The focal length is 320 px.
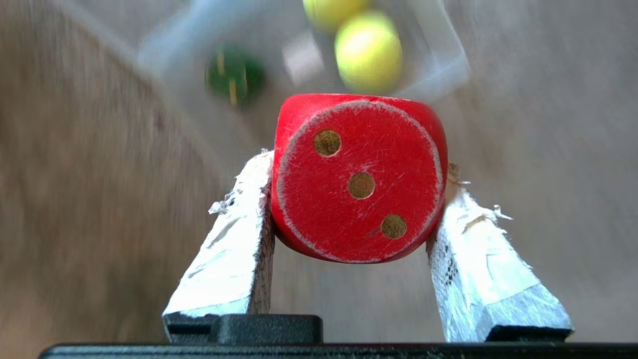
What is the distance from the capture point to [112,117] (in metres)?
0.427

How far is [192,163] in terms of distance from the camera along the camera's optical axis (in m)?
0.428

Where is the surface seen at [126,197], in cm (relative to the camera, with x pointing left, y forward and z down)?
(27.5, 45.7, 2.2)

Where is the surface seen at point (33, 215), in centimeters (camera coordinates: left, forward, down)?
(43.9, 49.0, 5.1)

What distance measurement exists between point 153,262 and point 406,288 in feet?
1.214

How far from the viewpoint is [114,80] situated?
1.357 feet

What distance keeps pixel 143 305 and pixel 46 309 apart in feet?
0.611

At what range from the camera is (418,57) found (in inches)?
13.32

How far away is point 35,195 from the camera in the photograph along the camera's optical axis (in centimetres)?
48.0

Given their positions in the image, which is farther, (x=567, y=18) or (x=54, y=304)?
(x=54, y=304)

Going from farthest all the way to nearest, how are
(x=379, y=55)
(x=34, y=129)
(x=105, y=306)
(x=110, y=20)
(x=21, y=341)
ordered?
(x=21, y=341), (x=105, y=306), (x=34, y=129), (x=110, y=20), (x=379, y=55)

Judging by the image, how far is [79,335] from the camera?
21.38 inches

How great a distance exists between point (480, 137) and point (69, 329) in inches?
27.72

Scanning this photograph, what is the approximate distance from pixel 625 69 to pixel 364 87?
10.96 inches

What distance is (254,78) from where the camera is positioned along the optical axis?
15.08 inches

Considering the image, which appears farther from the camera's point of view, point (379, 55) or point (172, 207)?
point (172, 207)

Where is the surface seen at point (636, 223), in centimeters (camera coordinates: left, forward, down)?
(-37.7, 37.3, 4.8)

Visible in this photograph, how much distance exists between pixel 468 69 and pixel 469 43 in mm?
27

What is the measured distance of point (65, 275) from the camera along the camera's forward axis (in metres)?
0.512

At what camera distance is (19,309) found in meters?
0.546

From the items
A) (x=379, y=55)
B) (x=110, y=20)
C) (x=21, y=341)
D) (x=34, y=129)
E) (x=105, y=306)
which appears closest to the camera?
(x=379, y=55)

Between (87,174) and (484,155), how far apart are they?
0.533 metres
